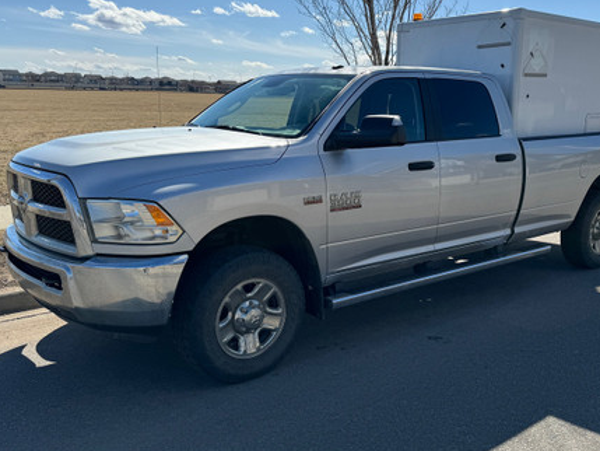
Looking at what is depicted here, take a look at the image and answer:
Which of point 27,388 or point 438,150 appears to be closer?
point 27,388

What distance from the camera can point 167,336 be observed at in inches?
165

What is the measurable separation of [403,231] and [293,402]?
1587mm

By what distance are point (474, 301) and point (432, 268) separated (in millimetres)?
652

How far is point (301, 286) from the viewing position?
4.35m

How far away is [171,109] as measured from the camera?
5281 cm

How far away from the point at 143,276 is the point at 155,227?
0.27 metres

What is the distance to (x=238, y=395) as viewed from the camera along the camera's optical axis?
4.04 meters

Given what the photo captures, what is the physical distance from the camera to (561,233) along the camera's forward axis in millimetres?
6766

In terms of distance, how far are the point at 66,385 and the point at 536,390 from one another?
9.46ft

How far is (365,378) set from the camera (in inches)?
167

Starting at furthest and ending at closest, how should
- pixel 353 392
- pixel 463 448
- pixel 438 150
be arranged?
pixel 438 150, pixel 353 392, pixel 463 448

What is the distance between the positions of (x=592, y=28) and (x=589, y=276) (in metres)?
2.54

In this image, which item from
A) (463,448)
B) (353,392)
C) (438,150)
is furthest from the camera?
(438,150)

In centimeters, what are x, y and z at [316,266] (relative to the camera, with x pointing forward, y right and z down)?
(444, 11, 28)

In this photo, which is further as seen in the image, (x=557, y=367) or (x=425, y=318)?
(x=425, y=318)

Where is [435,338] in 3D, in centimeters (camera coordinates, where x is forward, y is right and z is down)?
(492, 102, 85)

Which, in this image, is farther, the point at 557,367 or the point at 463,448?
the point at 557,367

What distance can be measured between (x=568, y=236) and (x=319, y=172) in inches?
142

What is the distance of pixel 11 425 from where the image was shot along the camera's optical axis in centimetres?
371

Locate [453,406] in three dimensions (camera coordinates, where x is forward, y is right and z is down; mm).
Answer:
(3823, 898, 1058)

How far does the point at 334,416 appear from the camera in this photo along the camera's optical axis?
374 cm

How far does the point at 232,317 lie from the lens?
410 centimetres
